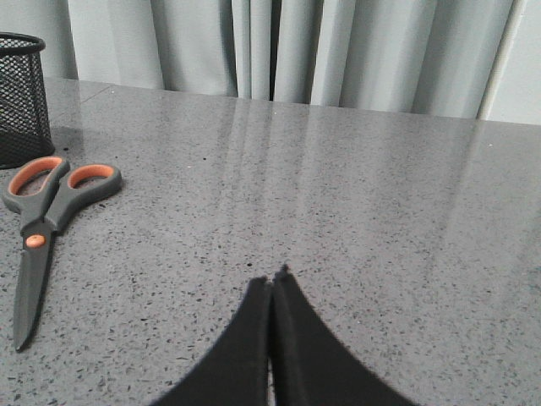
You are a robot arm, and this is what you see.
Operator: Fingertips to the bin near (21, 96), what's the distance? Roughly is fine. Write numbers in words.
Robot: Thirty-three centimetres
